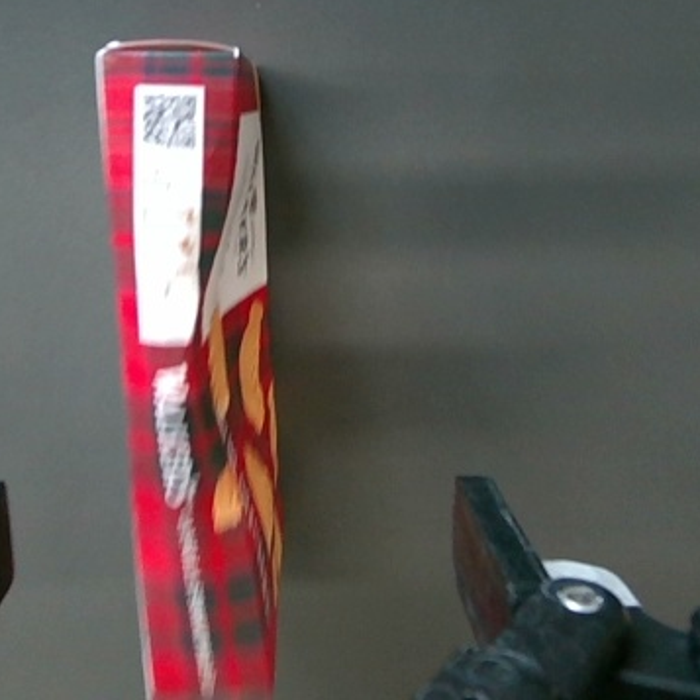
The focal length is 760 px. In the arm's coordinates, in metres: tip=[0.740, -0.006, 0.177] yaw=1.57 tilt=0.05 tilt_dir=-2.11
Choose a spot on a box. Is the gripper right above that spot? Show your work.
Box: pixel (179, 102)
Spot straight below the gripper: (267, 315)
Offset right in the image ~ -0.018 m
Offset up in the image ~ 0.083 m
Image right, in the arm's axes = (cos(yaw), sin(yaw)) = (cos(1.57), sin(1.57)) = (0.001, 1.000)
Image up, in the arm's axes = (-sin(yaw), cos(yaw)) = (-1.000, 0.001)
Move = offset right * image right + offset up * image up = -0.018 * (0.001, 1.000) + 0.083 * (-1.000, 0.001) = (-0.083, -0.018) m
Target = tip + move = (0.740, -0.006) + (-0.083, -0.018) = (0.657, -0.024) m
Distance to move = sqrt((-0.083)**2 + (-0.018)**2) = 0.085 m
Lined up (within 0.02 m)? 0.085 >= 0.02, so no
